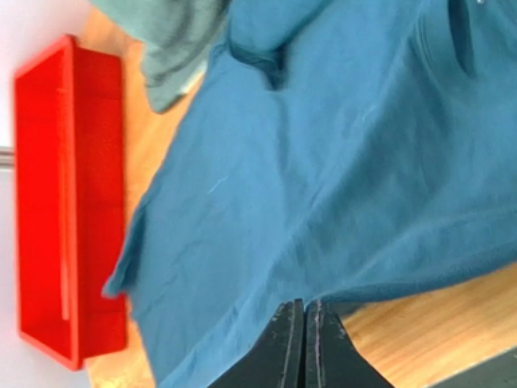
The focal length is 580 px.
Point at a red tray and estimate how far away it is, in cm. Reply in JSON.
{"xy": [67, 84], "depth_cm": 73.5}
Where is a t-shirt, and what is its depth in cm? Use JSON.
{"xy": [383, 161], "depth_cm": 39.8}
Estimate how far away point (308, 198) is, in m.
0.48
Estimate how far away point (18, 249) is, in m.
0.92
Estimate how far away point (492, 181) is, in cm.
34.4
